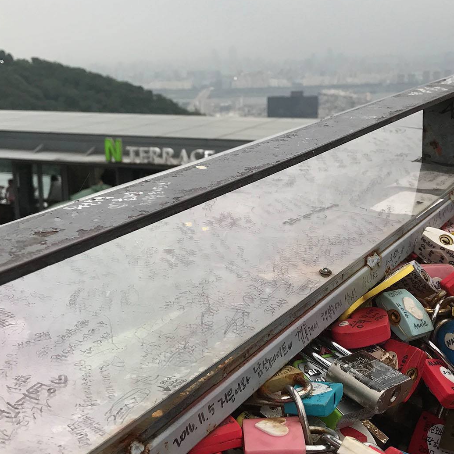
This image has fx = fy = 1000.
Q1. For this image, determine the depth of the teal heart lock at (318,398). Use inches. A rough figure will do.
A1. 25

